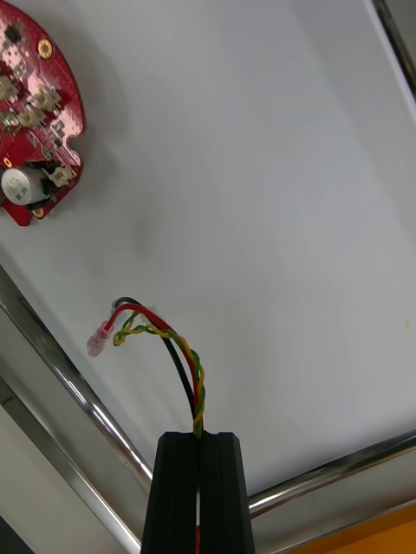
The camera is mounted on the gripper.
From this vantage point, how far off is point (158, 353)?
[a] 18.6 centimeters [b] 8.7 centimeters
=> a
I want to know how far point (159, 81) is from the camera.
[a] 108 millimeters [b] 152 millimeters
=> b
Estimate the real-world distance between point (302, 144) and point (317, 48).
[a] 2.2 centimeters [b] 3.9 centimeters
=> b
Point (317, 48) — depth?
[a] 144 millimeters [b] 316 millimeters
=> a
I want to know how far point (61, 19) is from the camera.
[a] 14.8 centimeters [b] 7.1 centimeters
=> a
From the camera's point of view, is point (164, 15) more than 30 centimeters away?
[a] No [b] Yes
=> a
